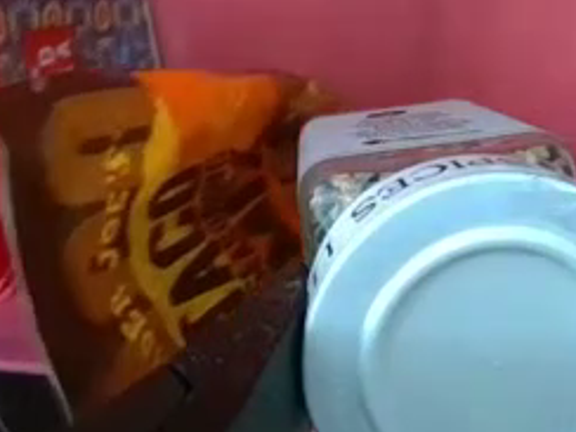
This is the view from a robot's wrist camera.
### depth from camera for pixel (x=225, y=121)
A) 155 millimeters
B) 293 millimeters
A) 155 millimeters

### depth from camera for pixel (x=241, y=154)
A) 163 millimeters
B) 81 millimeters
A) 163 millimeters

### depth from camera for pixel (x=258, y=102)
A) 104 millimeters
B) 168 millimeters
B) 168 millimeters

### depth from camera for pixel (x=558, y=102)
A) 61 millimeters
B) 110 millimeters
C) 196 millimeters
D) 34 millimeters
C) 196 millimeters

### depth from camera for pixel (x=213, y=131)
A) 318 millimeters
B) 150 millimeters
B) 150 millimeters

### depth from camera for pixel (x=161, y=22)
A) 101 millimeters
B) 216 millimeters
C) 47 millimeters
B) 216 millimeters

